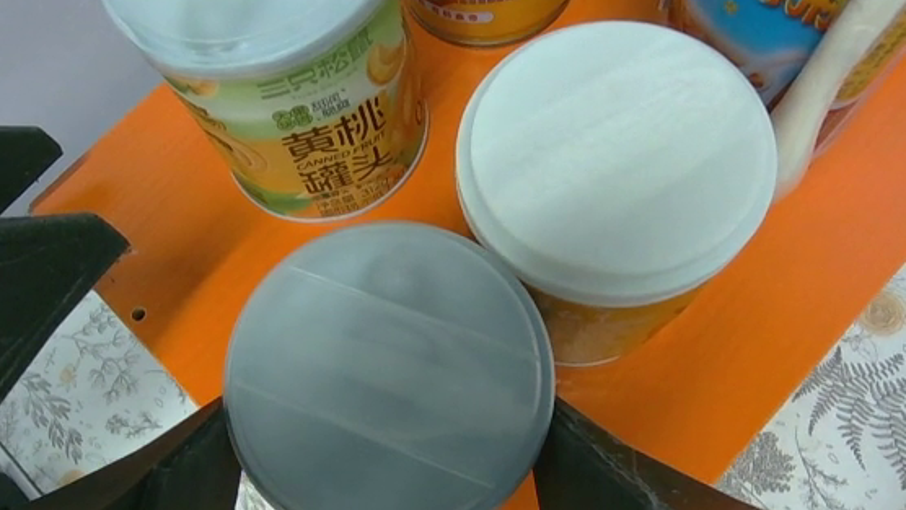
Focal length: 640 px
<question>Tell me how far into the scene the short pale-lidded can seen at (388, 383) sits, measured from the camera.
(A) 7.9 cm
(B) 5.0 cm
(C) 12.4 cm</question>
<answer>(C)</answer>
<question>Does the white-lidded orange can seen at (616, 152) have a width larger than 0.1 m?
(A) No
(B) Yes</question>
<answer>(A)</answer>
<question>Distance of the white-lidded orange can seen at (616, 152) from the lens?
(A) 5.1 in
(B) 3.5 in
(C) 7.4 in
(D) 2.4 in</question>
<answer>(A)</answer>
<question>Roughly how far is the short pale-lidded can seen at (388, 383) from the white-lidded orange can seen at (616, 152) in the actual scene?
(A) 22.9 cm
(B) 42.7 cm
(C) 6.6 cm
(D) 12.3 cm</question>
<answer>(C)</answer>
